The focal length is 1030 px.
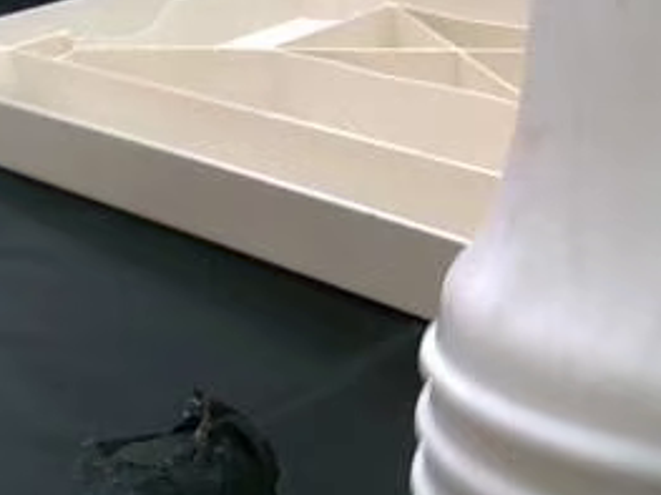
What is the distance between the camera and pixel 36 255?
1.362 ft

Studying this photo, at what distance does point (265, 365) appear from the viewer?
1.092 ft

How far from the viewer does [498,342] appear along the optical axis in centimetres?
7.6

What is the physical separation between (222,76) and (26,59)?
9.0cm

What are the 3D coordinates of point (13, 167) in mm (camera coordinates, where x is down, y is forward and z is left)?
(-34, 485, 135)

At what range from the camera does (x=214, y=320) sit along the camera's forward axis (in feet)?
1.177

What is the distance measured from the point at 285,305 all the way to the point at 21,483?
0.349ft

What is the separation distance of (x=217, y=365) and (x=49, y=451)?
0.056 m

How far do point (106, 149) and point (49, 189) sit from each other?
0.179 ft

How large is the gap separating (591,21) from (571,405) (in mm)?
27

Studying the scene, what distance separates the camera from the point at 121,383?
33.4 centimetres

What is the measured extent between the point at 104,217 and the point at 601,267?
38.4cm

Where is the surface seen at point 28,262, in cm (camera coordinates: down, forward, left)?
(0.7, 41.0, 11.0)

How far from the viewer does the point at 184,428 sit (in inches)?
3.86

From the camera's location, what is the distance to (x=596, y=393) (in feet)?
0.223

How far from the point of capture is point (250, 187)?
0.378m

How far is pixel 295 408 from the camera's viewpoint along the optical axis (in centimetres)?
31.1

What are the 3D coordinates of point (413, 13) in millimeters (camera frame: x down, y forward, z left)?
(-128, 579, -47)
